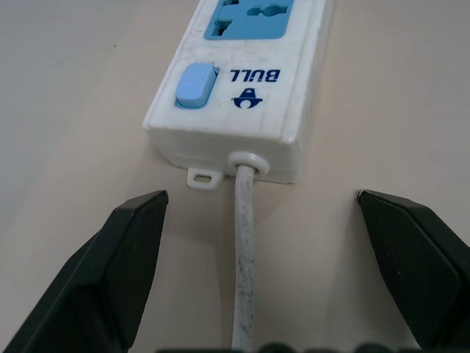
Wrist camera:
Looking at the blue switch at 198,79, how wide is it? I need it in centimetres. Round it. approx. 1 centimetre
